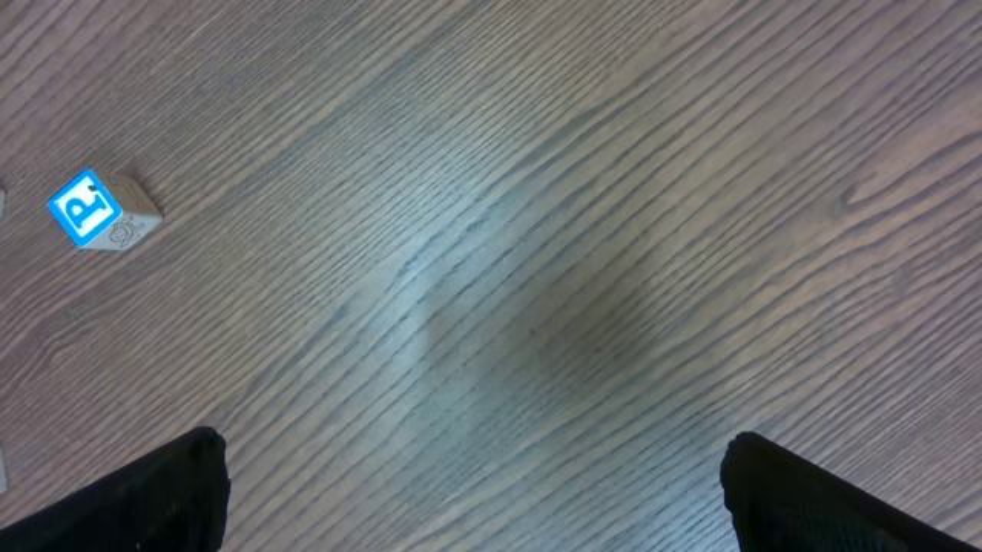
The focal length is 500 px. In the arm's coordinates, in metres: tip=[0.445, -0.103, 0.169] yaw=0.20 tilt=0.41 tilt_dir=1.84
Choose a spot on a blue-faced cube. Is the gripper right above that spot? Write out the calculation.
Blue-faced cube: pixel (103, 209)
Going straight down, the gripper lands at: (496, 332)
Gap right in the image ≈ -0.199 m
Gap up in the image ≈ 0.063 m
Image right, in the arm's axes = (cos(yaw), sin(yaw)) = (cos(0.20), sin(0.20)) = (0.980, 0.199)
Image up, in the arm's axes = (-sin(yaw), cos(yaw)) = (-0.199, 0.980)
Move = gap right × image right + gap up × image up = -0.199 × (0.980, 0.199) + 0.063 × (-0.199, 0.980) = (-0.208, 0.022) m
Target = tip + move = (0.445, -0.103) + (-0.208, 0.022) = (0.237, -0.081) m
Distance to move = √((-0.208)² + 0.022²) = 0.209 m
Lined up (within 0.02 m)? 0.209 ≥ 0.02, so no
